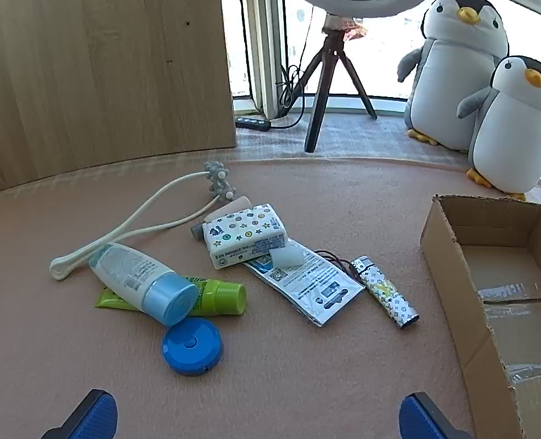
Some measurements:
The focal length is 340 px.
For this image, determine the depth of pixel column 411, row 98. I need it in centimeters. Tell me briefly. In this image, the depth of pixel column 411, row 98 is roughly 53.8 centimeters.
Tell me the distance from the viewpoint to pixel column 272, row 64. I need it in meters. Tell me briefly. The distance from the camera to pixel column 272, row 64 is 0.536 meters.
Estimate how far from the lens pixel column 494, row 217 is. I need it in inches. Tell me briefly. From the lens, pixel column 494, row 217 is about 12.4 inches away.
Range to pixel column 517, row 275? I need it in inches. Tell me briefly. The distance between the lens and pixel column 517, row 275 is 11.8 inches.
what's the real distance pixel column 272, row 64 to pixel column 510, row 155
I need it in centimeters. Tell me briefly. As the crow flies, pixel column 272, row 64 to pixel column 510, row 155 is 39.3 centimeters.
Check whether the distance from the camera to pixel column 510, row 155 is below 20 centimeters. No
